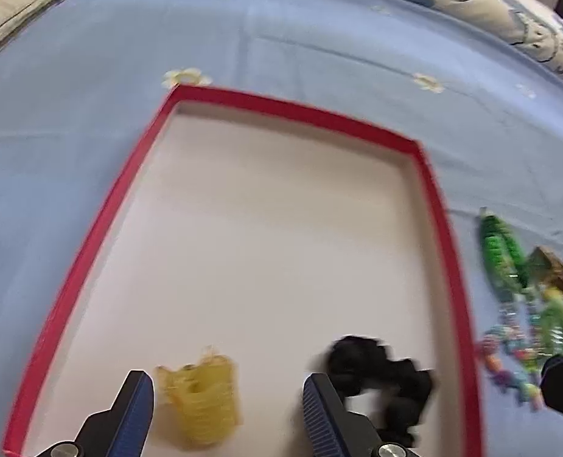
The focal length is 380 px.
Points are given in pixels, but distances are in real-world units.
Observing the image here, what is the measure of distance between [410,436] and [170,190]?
20.2 cm

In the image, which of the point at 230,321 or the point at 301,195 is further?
the point at 301,195

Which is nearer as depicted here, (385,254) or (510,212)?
(385,254)

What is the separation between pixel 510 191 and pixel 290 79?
0.847 feet

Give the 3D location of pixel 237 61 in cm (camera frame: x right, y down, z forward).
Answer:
(-4.2, -18.4, 37.9)

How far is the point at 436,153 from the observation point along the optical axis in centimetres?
35.0

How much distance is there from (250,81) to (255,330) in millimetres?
262

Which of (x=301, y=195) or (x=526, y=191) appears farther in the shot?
(x=526, y=191)

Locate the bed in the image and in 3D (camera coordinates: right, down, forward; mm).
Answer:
(3, 203), at (-186, -24, 205)

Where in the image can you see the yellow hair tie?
[199,402]

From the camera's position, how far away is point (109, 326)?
0.551 ft

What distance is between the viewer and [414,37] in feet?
1.918

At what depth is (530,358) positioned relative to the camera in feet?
0.708

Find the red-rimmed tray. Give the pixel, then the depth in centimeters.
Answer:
(440, 226), 25.1 centimeters

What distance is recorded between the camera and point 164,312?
182 mm

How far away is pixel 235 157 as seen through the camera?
0.275 meters

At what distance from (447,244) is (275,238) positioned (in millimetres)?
116

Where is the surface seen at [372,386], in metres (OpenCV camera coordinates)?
(0.049, 0.079, 0.179)

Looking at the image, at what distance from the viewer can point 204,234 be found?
0.221 metres

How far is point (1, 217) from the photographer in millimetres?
197
